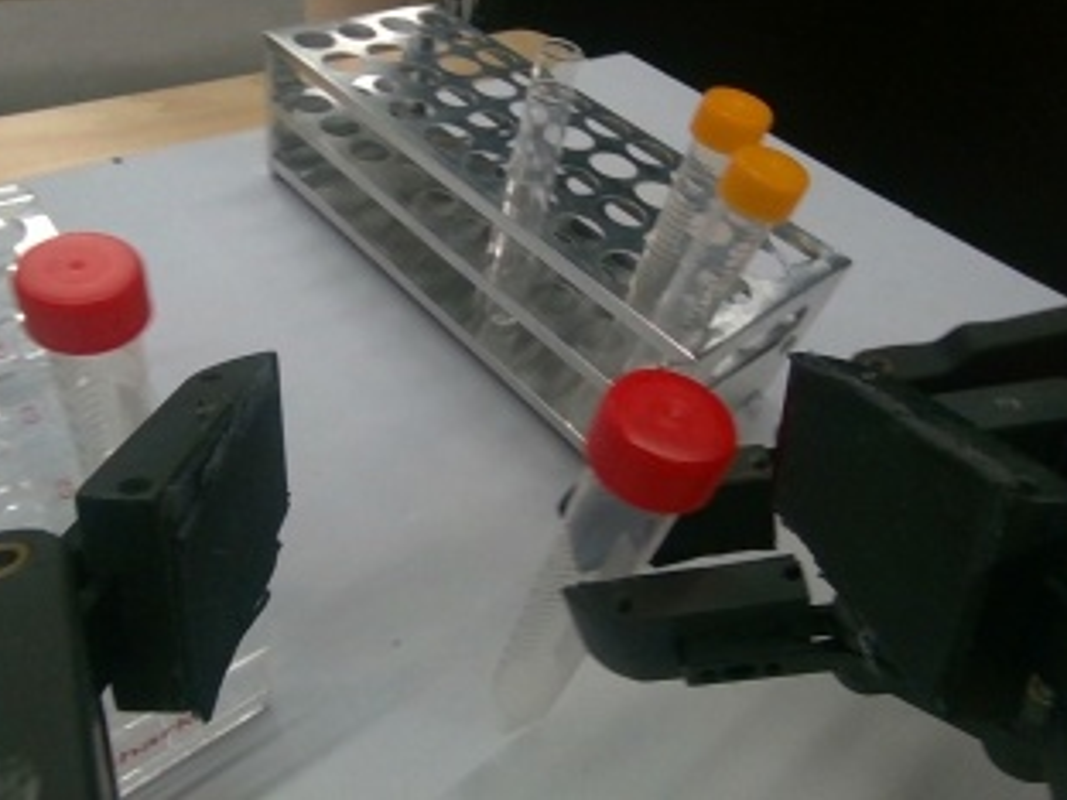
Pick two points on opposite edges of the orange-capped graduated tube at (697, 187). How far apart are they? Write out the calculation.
Real span ≈ 6.9 cm
Edges: (637, 310), (745, 93)
Apparent span = √((745 - 637)² + (310 - 93)²) = 242 px
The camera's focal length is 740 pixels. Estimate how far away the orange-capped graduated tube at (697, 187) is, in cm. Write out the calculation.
Depth = focal length × real span / apparent span = 740 × 6.9 / 242 = 21.1 cm
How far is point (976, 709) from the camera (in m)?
0.074
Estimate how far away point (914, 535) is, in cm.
7.6
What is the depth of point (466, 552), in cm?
24.5
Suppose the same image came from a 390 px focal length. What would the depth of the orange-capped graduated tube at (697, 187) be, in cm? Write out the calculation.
Depth = focal length × real span / apparent span = 390 × 6.9 / 242 = 11.1 cm
